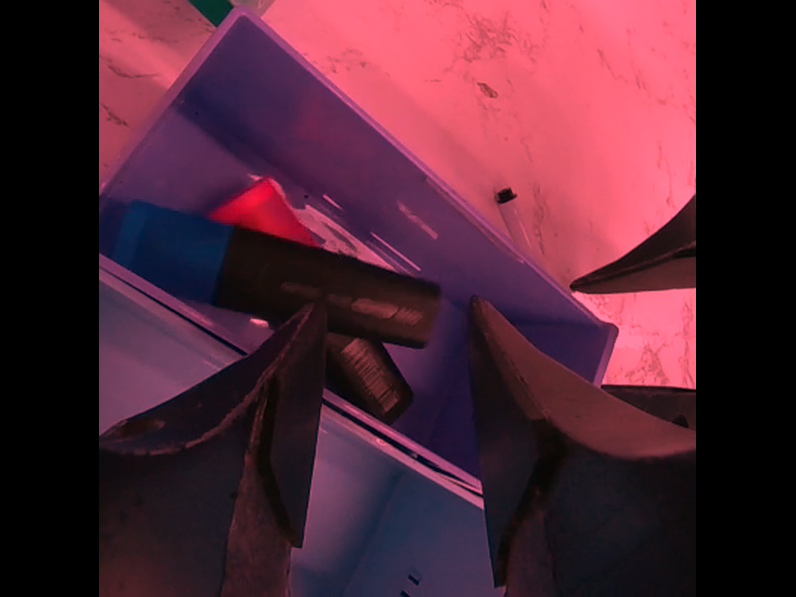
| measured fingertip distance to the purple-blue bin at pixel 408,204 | 5.7 centimetres. |
